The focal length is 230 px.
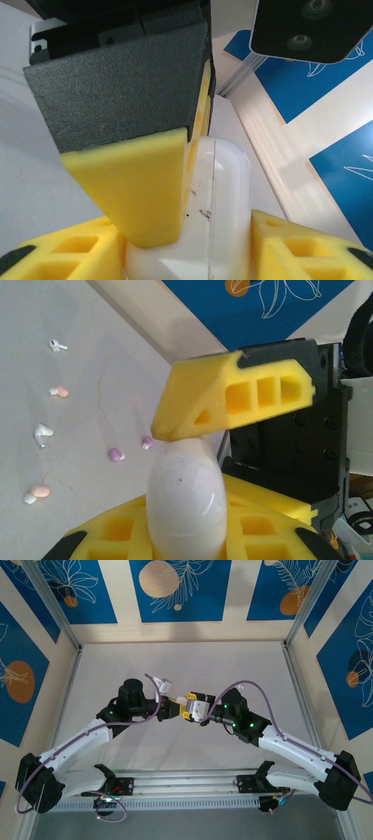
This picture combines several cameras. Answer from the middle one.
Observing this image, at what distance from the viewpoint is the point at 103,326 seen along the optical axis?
55.7cm

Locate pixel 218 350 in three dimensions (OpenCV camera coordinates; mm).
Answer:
(94, -204, 674)

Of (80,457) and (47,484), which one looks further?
(80,457)

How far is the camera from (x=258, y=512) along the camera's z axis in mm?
69

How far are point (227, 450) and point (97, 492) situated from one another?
1.196ft

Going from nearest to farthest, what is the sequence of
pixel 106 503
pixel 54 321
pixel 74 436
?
pixel 106 503 → pixel 74 436 → pixel 54 321

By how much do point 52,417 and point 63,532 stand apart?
0.165 m

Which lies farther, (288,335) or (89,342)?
(288,335)

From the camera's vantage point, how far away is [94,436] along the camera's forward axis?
37.4 cm

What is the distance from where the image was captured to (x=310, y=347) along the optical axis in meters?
0.088

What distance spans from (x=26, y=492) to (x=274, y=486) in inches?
11.32

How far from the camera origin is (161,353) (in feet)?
2.418

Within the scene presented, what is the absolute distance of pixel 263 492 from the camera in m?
0.118

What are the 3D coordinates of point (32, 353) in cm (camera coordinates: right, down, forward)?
(-26.2, -11.2, 38.4)

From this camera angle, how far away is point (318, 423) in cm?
11.4

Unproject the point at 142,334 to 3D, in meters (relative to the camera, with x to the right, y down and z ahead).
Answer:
(-0.138, -0.265, 0.713)

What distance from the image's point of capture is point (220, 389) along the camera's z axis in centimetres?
7.7

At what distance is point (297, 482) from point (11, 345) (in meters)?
0.450

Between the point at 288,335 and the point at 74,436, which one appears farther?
the point at 288,335

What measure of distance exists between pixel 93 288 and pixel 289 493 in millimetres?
712

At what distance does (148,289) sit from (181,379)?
2.219 feet

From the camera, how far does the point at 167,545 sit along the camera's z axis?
5.4 cm

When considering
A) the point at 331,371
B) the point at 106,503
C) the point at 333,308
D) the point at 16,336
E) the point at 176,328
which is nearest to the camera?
the point at 331,371
